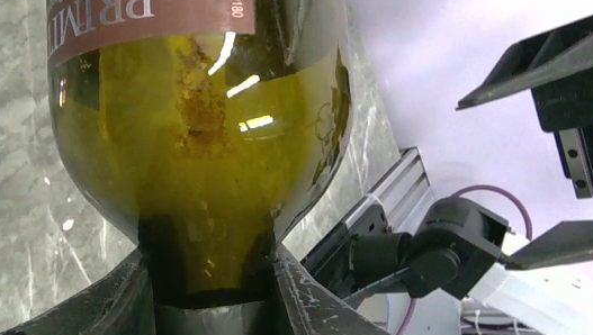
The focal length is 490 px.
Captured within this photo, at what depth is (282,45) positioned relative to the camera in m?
0.10

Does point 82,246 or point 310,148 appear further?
point 82,246

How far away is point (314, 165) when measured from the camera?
0.11m

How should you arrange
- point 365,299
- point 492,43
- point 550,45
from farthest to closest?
1. point 492,43
2. point 365,299
3. point 550,45

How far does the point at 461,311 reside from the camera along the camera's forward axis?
0.80 meters

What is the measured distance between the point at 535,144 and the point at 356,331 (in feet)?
2.27

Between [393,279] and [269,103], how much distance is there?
0.39m

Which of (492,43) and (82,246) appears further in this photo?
(492,43)

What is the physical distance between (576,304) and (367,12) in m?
0.48

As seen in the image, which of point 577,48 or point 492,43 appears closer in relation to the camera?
point 577,48

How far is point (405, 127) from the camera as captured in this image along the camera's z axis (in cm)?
76.7

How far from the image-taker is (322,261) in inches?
19.23

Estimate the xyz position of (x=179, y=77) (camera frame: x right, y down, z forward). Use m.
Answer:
(-0.022, -0.017, 0.091)

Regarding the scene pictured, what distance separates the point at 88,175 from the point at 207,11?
0.04 meters

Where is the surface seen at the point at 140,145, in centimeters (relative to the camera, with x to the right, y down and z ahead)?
(-3.1, -0.4, 9.3)

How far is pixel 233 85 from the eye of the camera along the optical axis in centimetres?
9.5

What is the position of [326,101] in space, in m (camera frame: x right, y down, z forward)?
(0.006, -0.015, 0.113)

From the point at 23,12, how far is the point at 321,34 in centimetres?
25.1

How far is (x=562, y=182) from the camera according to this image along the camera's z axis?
699 millimetres

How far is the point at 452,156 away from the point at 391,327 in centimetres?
29.1

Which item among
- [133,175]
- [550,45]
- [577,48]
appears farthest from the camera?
[550,45]

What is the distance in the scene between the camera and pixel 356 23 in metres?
0.70

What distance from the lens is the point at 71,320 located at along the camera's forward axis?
3.07 inches
